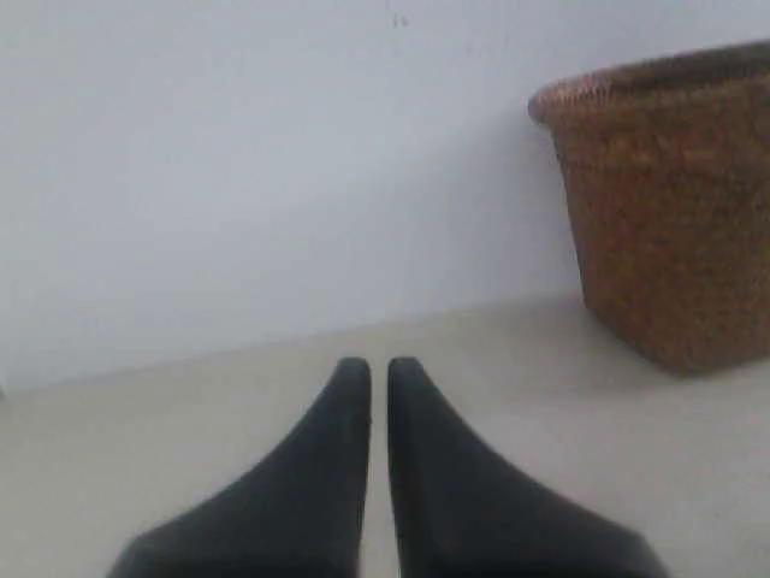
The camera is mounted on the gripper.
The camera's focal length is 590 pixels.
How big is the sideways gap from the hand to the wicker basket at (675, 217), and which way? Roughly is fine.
225 mm right, roughly.
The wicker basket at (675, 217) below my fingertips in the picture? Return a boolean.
False.
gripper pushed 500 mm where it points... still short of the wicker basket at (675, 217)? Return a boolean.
False
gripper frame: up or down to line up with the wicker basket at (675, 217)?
Move the gripper down.
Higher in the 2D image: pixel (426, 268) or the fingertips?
In the 2D image, pixel (426, 268) appears higher than the fingertips.
